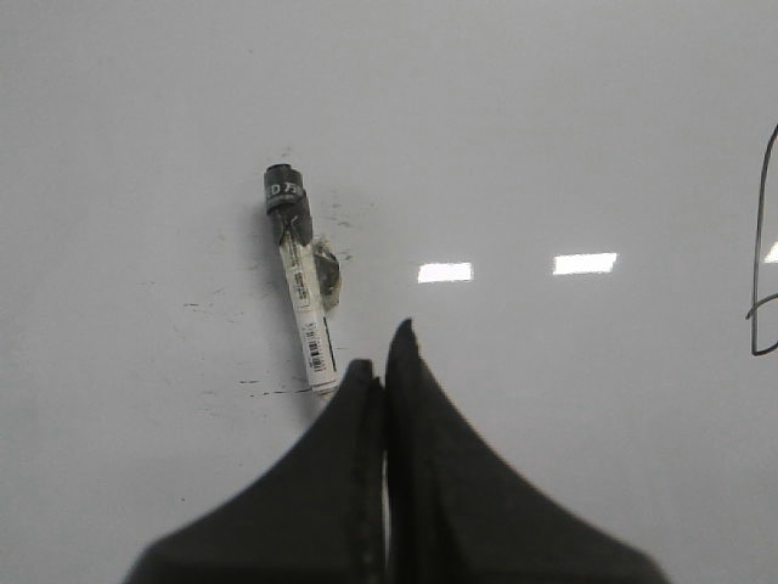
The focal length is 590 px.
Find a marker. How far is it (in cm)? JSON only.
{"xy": [285, 195], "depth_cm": 29.8}
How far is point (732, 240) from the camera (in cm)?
33.0
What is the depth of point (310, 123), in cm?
33.9
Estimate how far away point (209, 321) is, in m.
0.32
